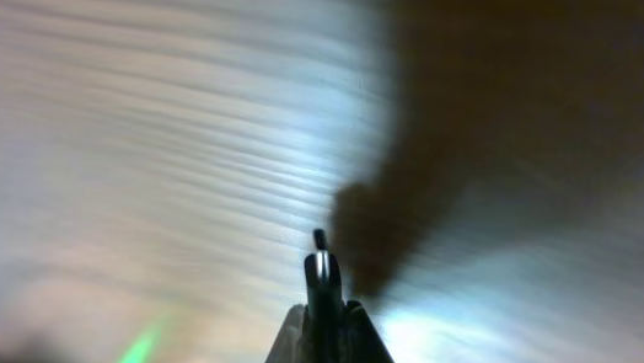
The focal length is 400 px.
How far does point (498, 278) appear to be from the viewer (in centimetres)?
7.7

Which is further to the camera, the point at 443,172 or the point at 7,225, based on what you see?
the point at 7,225

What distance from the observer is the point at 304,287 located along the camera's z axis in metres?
0.103

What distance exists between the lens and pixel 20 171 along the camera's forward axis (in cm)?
12.4

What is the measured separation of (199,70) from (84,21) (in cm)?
2.6

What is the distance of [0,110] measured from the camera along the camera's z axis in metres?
0.107

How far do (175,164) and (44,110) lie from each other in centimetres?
3.9

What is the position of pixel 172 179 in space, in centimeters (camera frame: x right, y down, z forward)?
(-3.6, -0.1, 9.6)

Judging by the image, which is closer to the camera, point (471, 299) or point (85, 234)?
point (471, 299)

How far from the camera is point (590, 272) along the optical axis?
0.069 m

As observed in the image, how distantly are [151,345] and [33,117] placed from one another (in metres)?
0.115

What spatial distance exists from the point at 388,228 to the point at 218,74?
4.4cm

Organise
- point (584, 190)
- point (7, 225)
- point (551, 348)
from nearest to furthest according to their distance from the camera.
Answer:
point (584, 190), point (551, 348), point (7, 225)

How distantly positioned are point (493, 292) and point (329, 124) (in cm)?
4.7

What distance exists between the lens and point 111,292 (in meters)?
0.155

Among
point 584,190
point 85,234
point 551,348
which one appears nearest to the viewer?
point 584,190

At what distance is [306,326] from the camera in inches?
3.25

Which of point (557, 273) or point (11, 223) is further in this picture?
point (11, 223)

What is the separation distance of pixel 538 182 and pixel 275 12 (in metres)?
0.049

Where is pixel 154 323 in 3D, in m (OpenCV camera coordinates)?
(-0.067, 0.057, 0.157)

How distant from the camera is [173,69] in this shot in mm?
76

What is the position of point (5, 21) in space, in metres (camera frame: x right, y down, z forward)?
(-0.069, -0.035, 0.085)

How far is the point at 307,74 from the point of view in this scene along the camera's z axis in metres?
0.066
